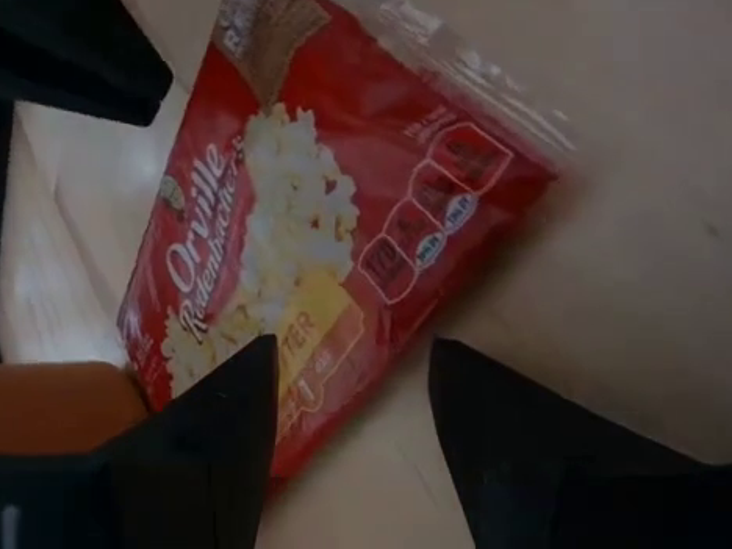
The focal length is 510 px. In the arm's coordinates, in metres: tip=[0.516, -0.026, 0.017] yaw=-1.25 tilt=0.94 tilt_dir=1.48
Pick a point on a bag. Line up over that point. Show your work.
Bag: pixel (313, 254)
Spot straight below the gripper: (374, 358)
Error right in the image: about -0.015 m
Error up in the image: about 0.024 m
Image right, in the arm's axes = (cos(yaw), sin(yaw)) = (cos(-1.25), sin(-1.25)) = (0.315, -0.949)
Image up, in the arm's axes = (-sin(yaw), cos(yaw)) = (0.949, 0.315)
Move = error right * image right + error up * image up = -0.015 * (0.315, -0.949) + 0.024 * (0.949, 0.315) = (0.018, 0.022) m
New position = tip + move = (0.516, -0.026) + (0.018, 0.022) = (0.534, -0.004) m
Length of the move = sqrt(0.018^2 + 0.022^2) = 0.028 m
Already lined up (within 0.02 m)? 0.028 >= 0.02, so no
